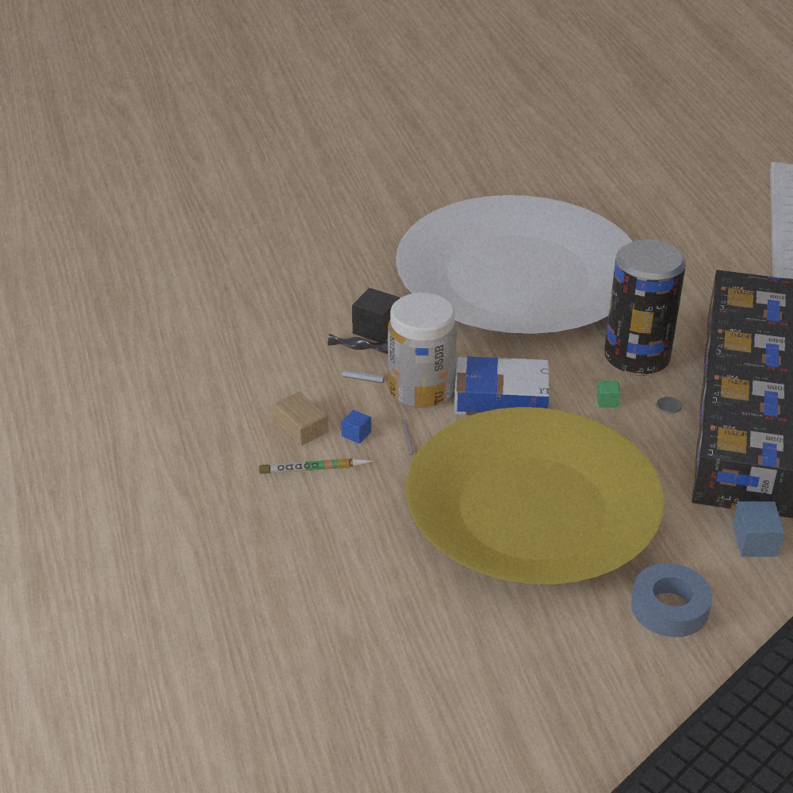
> Tell me the distance between the camera and the plate at pixel column 534, row 496. Give it in m. Answer in JSON.
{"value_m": 1.24}
> Under 3 m from the camera, the block at pixel column 300, row 418? Answer in JSON.
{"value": true}
> At what distance from the camera does pixel column 677, row 283 appear? Give it in m. Answer in JSON.
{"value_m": 1.32}
> Please give distance of the coin at pixel column 668, row 405 from pixel column 706, row 488. Give it in m. Answer in JSON.
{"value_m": 0.14}
> Which is at less depth: the coin at pixel column 668, row 405 or pixel column 787, row 733? Answer in JSON.
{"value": "pixel column 787, row 733"}
> please estimate depth for pixel column 706, row 488
Give it in m. Answer in JSON.
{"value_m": 1.23}
